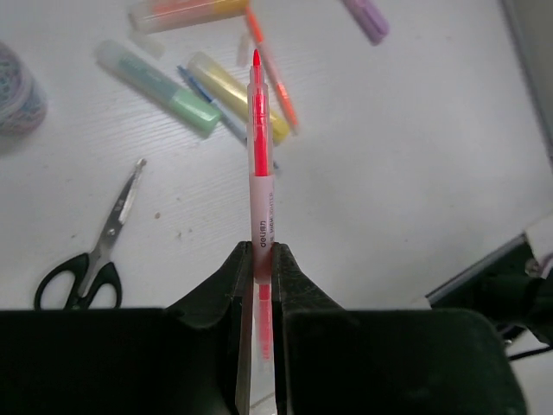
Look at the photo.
Any idea how wide the green marker is, in cm? Close to 2.3 centimetres.
Estimate the distance from the camera to the black-handled scissors. (in cm) Roughly 28.6 centimetres from the viewpoint.
Need the green marker's length. (in cm) Around 12.5 centimetres, longest side.
What distance separates the green marker from the camera, in cm? 30.6 centimetres, roughly.
